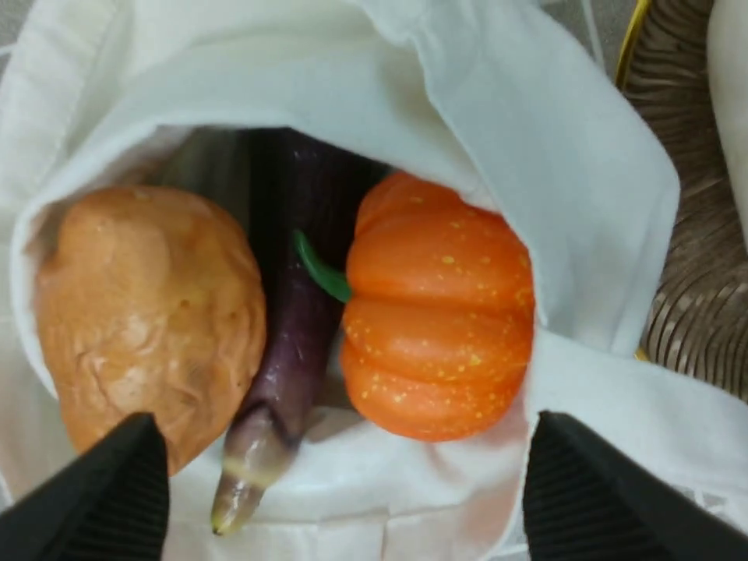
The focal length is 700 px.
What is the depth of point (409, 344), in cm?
17.5
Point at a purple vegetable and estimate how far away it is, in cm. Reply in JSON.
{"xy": [313, 181], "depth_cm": 21.8}
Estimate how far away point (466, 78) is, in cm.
16.5
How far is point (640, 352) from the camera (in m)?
0.252
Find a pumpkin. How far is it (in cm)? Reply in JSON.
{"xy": [438, 314], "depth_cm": 17.1}
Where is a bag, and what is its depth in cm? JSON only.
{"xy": [451, 86], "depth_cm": 16.0}
